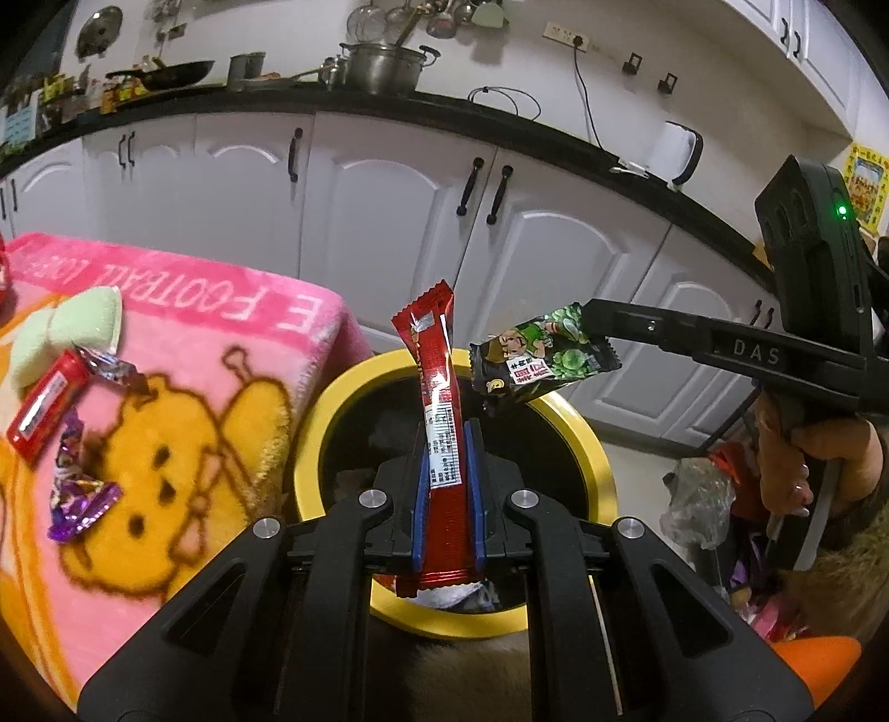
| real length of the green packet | 2.8in |
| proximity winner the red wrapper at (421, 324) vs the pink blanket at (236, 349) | the red wrapper |
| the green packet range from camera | 7.0in |
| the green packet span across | 1.6in |
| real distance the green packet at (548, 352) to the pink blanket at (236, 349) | 8.3in |
